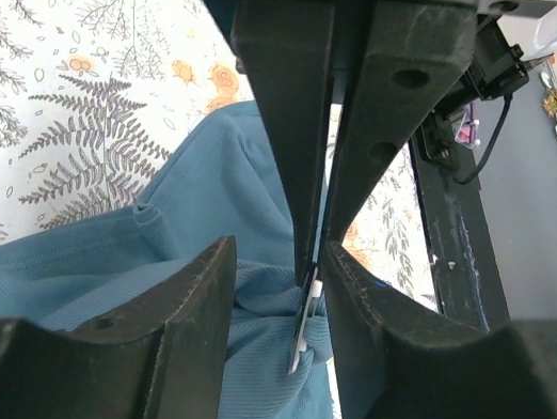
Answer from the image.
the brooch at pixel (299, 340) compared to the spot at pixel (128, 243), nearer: The brooch at pixel (299, 340)
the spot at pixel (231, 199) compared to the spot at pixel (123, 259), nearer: The spot at pixel (123, 259)
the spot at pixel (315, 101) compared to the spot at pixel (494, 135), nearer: The spot at pixel (315, 101)
